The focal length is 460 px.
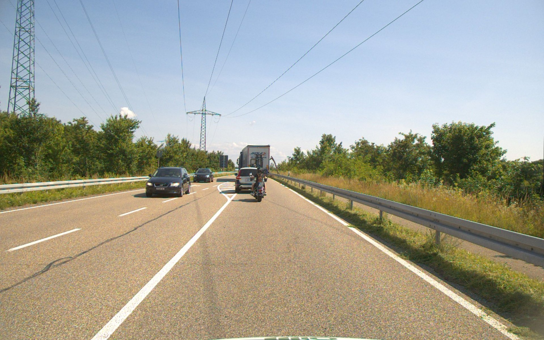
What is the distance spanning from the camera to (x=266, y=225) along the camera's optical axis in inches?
481

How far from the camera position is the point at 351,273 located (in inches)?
272

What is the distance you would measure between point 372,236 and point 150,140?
53.4 m

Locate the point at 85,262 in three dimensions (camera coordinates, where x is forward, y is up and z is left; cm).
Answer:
(721, -143, 301)

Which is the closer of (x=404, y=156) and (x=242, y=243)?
(x=242, y=243)

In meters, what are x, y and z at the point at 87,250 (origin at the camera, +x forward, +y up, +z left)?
(8.44, -1.46, 3.48)

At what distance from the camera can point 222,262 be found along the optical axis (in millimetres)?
7325

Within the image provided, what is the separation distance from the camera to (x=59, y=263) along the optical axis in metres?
7.13

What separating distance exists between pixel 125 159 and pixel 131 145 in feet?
4.63

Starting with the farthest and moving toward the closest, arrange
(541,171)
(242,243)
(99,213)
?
(541,171) > (99,213) > (242,243)

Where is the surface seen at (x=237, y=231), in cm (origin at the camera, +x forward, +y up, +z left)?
(1097, -147, 94)

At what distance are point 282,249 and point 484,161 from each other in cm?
2770

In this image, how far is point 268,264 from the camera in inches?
289

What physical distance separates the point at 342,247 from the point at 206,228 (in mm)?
3889

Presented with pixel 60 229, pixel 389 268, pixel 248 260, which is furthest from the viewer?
pixel 60 229

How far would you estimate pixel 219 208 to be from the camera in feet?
55.7

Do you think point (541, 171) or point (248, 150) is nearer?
point (541, 171)

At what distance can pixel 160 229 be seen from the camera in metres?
11.0

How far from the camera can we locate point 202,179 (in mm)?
48195

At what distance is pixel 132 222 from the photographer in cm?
1250

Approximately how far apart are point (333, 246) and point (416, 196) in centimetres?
1092

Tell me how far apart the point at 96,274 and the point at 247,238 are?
155 inches

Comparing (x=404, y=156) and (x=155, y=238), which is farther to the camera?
(x=404, y=156)
